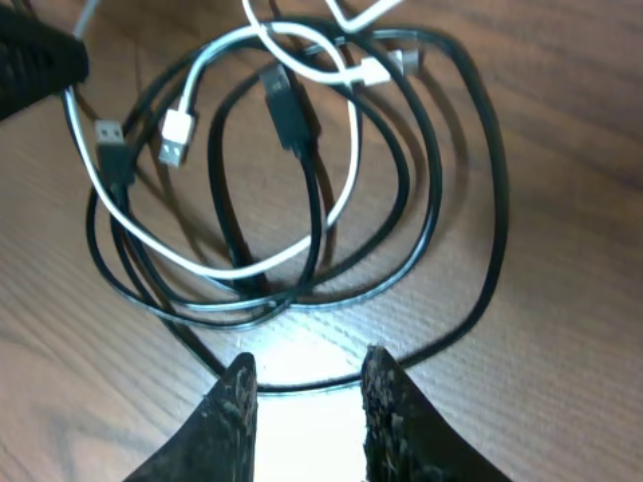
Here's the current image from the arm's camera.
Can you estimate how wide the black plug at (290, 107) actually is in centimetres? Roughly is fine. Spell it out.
Two centimetres
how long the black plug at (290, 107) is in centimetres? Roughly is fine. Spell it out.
Four centimetres
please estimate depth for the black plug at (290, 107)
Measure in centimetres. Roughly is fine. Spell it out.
Nineteen centimetres
